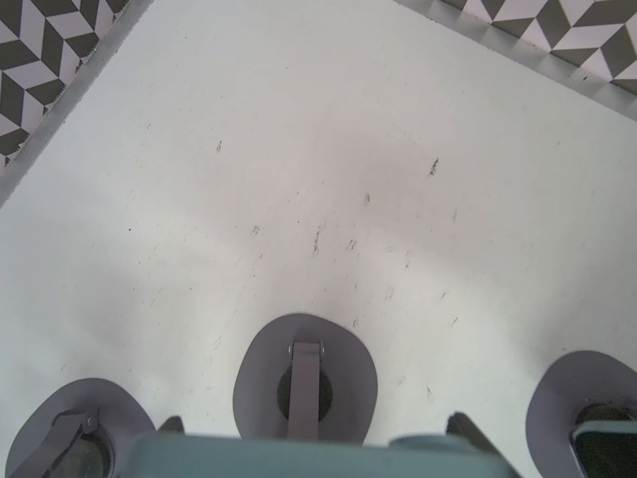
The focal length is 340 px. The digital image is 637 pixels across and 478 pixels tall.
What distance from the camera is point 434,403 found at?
0.20 meters

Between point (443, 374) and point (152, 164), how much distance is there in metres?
0.23

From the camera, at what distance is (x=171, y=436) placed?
0.06 metres

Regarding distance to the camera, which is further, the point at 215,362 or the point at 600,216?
the point at 600,216

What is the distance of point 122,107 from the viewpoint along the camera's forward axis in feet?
0.76

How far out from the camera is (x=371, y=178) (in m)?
0.23

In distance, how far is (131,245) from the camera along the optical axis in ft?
0.70

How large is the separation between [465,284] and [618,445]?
0.10 metres

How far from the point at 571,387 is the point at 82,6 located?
1.458 ft

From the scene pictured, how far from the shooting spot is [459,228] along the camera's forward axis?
0.23 m

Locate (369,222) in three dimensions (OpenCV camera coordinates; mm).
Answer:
(34, -10, 225)

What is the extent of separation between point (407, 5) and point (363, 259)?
20.6 centimetres

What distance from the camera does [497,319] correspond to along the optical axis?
217 mm

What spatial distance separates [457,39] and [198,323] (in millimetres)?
264

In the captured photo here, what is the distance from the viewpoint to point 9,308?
20.2 centimetres

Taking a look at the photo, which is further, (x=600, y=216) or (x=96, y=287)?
(x=600, y=216)

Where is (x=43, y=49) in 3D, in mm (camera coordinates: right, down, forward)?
(-222, -142, 261)

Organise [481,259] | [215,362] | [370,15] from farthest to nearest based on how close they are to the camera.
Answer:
[370,15]
[481,259]
[215,362]

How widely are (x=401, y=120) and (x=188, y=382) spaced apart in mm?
215

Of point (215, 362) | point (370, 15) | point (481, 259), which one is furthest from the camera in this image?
point (370, 15)

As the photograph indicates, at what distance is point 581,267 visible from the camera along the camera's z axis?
0.23 m

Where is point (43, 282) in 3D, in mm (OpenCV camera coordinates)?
(-177, 27, 206)

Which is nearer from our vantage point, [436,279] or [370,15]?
[436,279]
